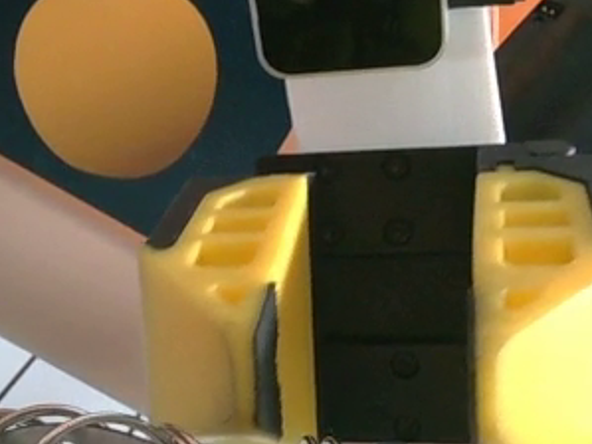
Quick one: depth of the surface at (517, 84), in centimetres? 24.7 cm
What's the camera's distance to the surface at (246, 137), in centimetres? 69.6 cm
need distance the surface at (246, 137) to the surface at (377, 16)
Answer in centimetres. 52.6 cm
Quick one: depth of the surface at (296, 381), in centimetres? 13.5 cm
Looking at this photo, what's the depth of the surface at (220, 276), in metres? 0.123 m
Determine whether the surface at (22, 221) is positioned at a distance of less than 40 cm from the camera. no
